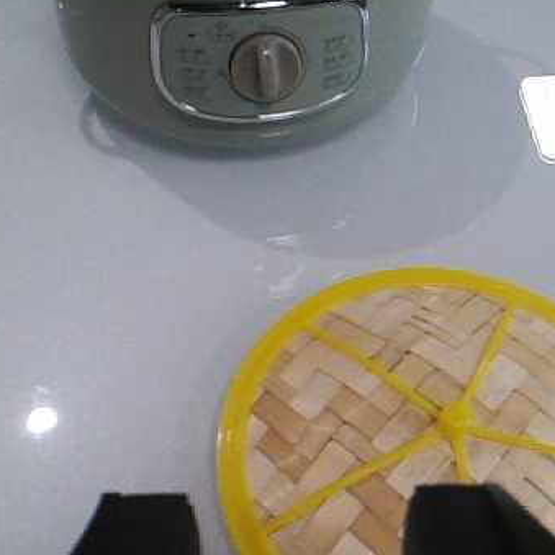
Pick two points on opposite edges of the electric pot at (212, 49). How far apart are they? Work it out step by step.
Actual span ≈ 21.7 cm
Edge pixels: (69, 51), (418, 51)
Span in pixels = 418 - 69 = 349 px
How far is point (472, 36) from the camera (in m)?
0.601
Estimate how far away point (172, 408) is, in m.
0.424
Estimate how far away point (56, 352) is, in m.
0.443
